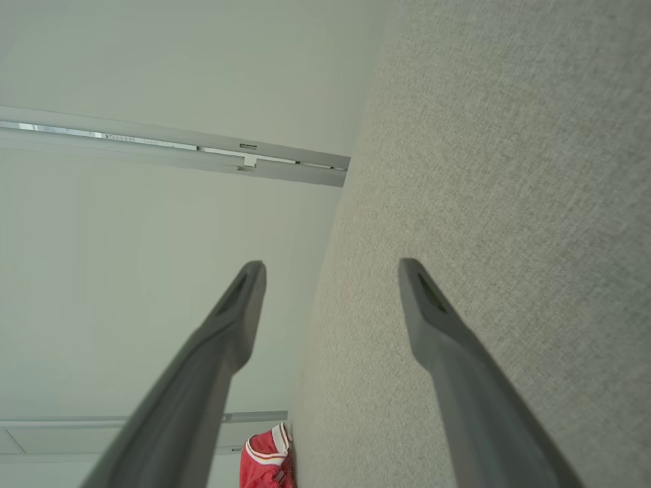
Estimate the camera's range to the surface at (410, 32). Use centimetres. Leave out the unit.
27.1
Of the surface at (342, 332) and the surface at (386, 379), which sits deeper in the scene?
surface at (342, 332)
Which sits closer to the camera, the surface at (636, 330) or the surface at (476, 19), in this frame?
surface at (636, 330)
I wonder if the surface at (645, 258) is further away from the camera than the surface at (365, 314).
no
